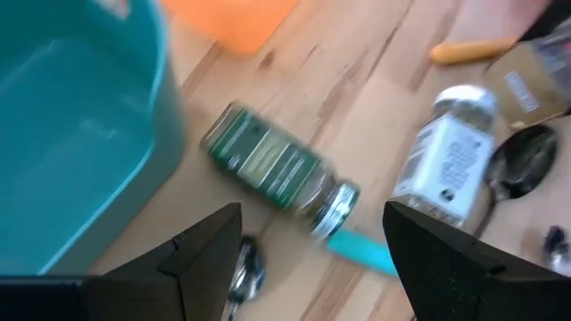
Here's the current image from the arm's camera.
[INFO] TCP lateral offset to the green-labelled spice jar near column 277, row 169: left 0.017 meters
